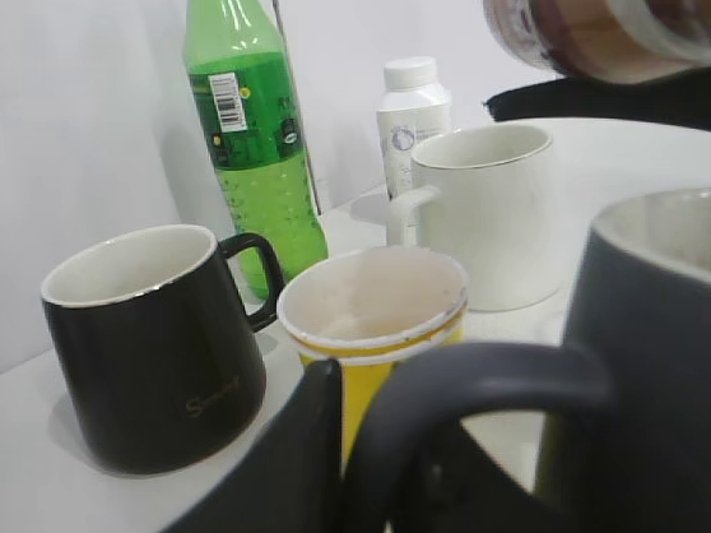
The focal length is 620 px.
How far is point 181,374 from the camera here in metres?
0.273

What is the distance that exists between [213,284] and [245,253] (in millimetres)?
119

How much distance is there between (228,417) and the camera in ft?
0.951

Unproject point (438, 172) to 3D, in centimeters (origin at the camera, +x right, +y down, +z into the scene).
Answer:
(4.6, -5.2, 34.4)

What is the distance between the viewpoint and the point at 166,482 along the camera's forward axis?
0.283 m

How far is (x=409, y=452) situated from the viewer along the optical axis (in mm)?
86

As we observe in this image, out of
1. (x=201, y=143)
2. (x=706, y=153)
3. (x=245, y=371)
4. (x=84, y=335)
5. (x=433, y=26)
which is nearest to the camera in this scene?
(x=84, y=335)

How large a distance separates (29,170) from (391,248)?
26.1 cm

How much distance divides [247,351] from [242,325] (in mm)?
13

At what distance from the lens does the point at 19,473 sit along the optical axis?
30.7 cm

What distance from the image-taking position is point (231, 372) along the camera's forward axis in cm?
28.9

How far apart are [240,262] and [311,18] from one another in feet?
0.760

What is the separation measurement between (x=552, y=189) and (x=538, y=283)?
0.054 metres

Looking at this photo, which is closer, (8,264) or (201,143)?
(8,264)

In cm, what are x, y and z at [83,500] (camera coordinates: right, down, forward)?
(-12.0, 10.3, 28.4)

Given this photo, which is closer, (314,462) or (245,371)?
(314,462)

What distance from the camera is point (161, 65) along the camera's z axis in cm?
43.3

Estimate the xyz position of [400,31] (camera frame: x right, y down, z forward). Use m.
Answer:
(0.043, -0.224, 0.589)

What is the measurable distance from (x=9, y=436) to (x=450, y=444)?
0.323 m

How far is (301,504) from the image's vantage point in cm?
7.3

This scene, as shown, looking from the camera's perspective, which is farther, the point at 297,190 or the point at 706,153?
the point at 706,153

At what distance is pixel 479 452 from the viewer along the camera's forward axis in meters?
0.086

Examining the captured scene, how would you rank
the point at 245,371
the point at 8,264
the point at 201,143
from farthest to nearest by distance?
the point at 201,143 > the point at 8,264 > the point at 245,371
